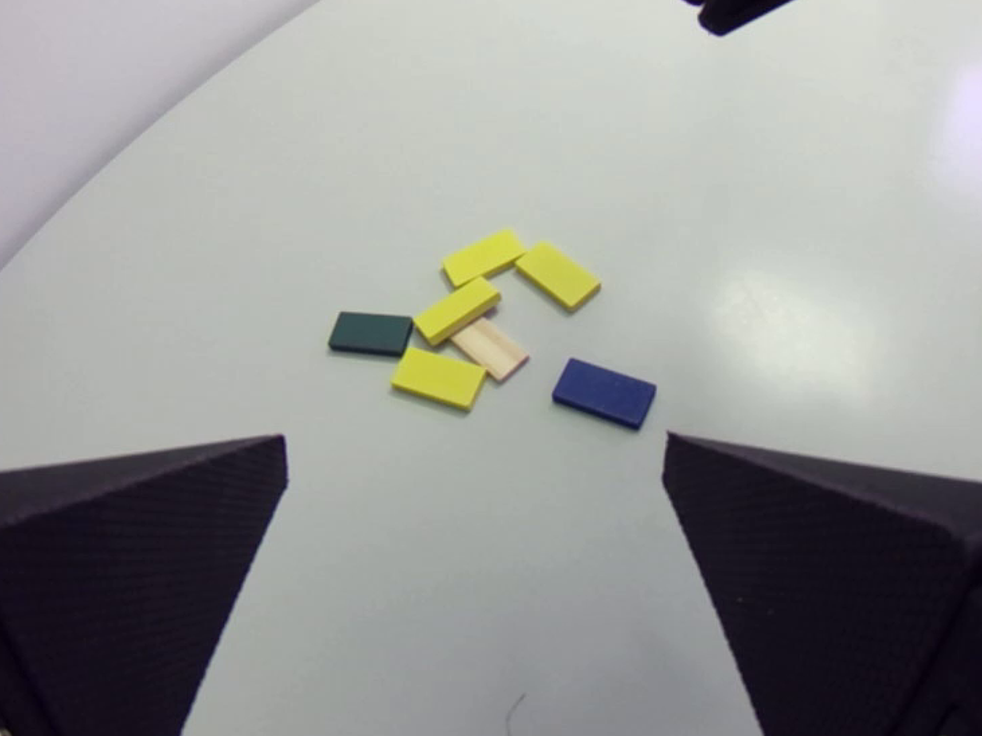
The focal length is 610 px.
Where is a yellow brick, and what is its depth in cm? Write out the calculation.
Location: (434, 375)
Edges: (396, 365), (479, 389)
Size in pixels = sqrt((479 - 396)**2 + (389 - 365)**2) = 86 px
Actual size ~ 4.2 cm
Distance from the camera = focal length * actual size / size in pixels = 610 * 4.2 / 86 = 29.8 cm
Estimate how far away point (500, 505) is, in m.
0.244
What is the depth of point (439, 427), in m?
0.272
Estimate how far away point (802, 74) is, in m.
0.372
